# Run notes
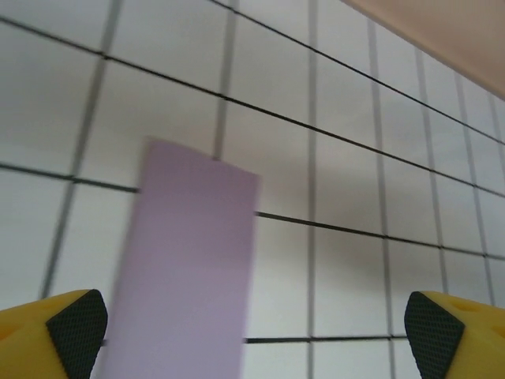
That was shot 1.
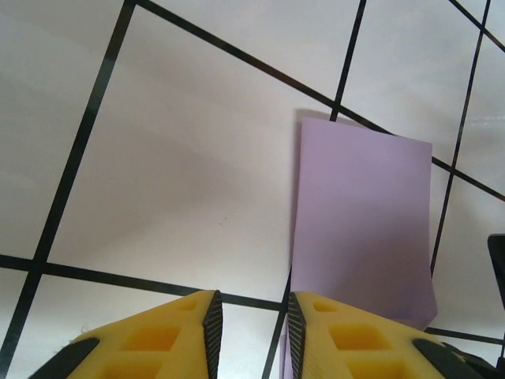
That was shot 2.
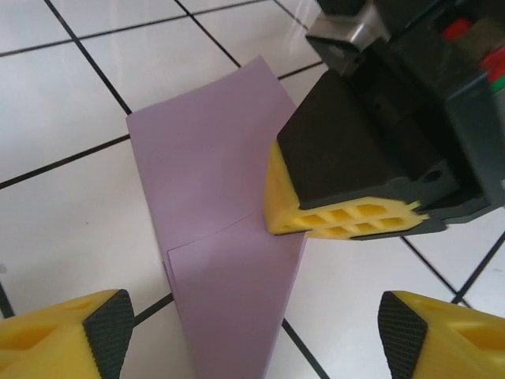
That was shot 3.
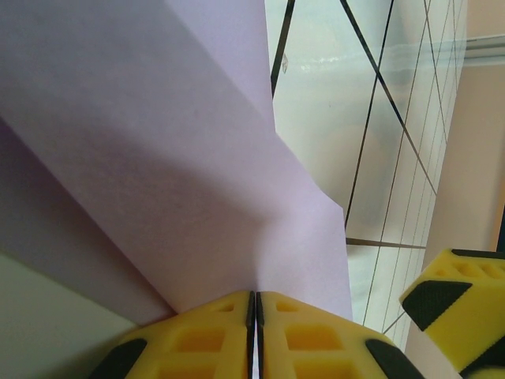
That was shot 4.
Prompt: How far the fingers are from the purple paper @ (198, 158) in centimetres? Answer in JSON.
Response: {"value_cm": 4.8}

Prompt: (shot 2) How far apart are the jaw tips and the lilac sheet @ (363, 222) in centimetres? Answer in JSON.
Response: {"value_cm": 9.3}

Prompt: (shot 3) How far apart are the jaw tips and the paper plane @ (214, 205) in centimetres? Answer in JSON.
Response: {"value_cm": 9.8}

